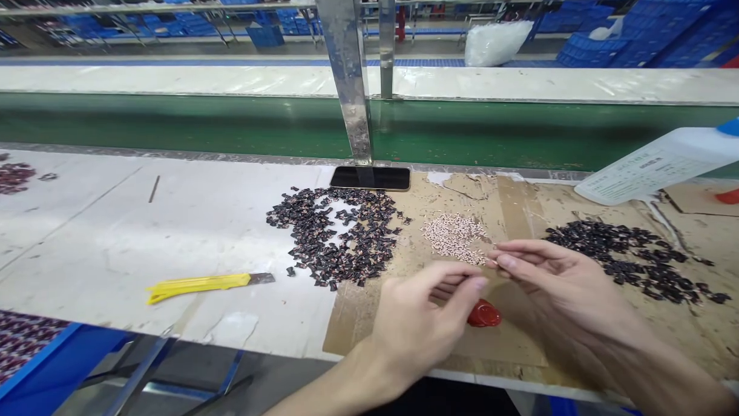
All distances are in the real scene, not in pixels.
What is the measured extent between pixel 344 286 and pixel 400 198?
21.5 cm

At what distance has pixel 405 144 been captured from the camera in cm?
48.2

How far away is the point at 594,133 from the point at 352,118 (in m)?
0.647

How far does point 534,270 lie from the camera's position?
0.169m

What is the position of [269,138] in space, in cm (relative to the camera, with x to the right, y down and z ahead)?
(-27.0, -24.8, 52.2)

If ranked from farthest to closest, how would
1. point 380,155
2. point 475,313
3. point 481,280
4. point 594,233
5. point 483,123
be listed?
1. point 483,123
2. point 380,155
3. point 594,233
4. point 475,313
5. point 481,280

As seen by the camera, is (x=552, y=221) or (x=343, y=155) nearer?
(x=552, y=221)

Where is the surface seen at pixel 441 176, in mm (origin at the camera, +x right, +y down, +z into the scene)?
(152, -88, 385)

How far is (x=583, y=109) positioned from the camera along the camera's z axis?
0.521 m

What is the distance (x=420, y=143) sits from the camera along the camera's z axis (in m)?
0.479

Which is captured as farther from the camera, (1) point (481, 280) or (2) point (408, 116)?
(2) point (408, 116)

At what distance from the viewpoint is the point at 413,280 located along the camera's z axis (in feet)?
0.505

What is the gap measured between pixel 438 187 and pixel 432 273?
0.260 m

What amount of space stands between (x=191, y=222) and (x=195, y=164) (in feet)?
0.700

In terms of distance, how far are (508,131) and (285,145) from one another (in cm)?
60.0

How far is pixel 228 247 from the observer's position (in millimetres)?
333

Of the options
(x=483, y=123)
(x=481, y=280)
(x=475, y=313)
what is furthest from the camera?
(x=483, y=123)

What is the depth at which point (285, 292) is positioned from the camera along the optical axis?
0.277 meters

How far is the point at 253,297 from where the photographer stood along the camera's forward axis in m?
0.276

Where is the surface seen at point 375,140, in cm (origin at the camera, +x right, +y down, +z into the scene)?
(1.8, -24.1, 50.2)

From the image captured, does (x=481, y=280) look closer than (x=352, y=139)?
Yes

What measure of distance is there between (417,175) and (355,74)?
0.235 meters

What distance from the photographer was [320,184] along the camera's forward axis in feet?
1.300
